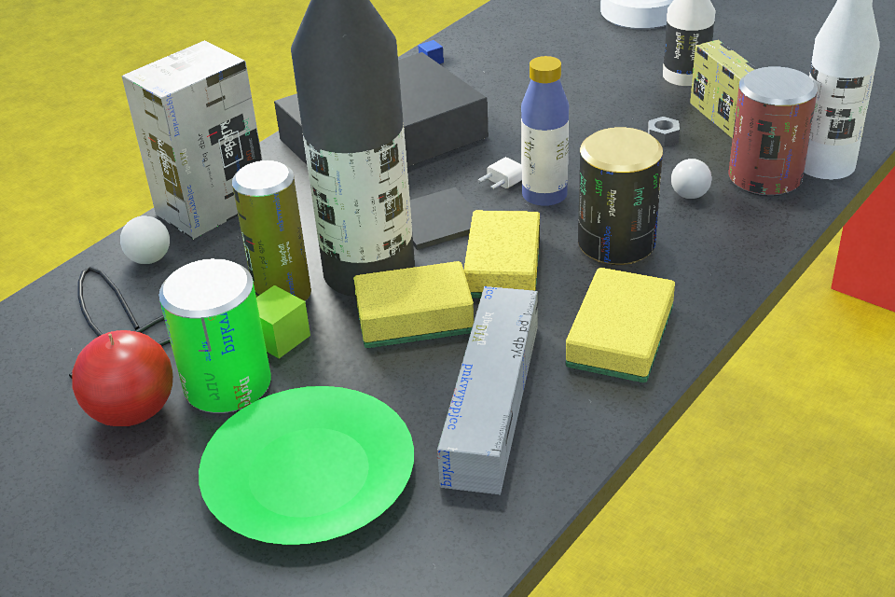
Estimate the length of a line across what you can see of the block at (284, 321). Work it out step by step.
True span: about 5.6 cm
Opposite edges: (278, 287), (290, 350)
Apparent span = sqrt((290 - 278)^2 + (350 - 287)^2) = 64 px
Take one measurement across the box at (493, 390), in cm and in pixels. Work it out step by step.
True span: about 5.2 cm
Opposite edges: (457, 382), (521, 396)
Apparent span = sqrt((521 - 457)^2 + (396 - 382)^2) = 66 px
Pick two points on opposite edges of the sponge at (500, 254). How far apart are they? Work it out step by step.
True span: about 6.6 cm
Opposite edges: (466, 254), (538, 254)
Apparent span = 538 - 466 = 72 px
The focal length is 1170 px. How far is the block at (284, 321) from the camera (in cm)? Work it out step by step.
Depth = focal length * true span / apparent span = 1170 * 5.6 / 64 = 102.4 cm
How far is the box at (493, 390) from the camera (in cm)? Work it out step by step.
Depth = focal length * true span / apparent span = 1170 * 5.2 / 66 = 92.2 cm
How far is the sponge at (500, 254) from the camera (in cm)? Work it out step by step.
Depth = focal length * true span / apparent span = 1170 * 6.6 / 72 = 107.2 cm
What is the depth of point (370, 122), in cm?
96.9
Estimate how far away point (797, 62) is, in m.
1.390
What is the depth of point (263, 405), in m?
0.949
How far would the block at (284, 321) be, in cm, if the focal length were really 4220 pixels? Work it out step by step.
Depth = focal length * true span / apparent span = 4220 * 5.6 / 64 = 369.2 cm
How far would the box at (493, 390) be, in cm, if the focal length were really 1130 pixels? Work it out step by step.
Depth = focal length * true span / apparent span = 1130 * 5.2 / 66 = 89.0 cm
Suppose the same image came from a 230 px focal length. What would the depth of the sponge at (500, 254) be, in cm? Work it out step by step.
Depth = focal length * true span / apparent span = 230 * 6.6 / 72 = 21.1 cm
